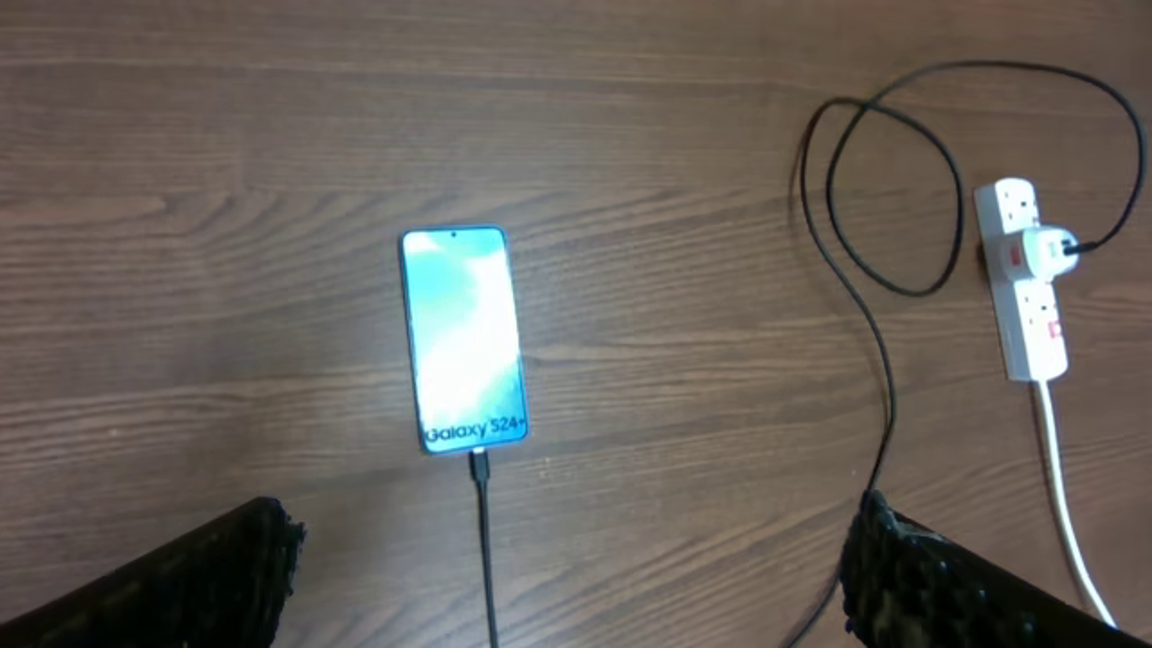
- grip width for the phone at (454, 258): 75mm
- the phone at (454, 258) length: 156mm
- the socket at (1030, 326) distance from viewpoint: 582mm
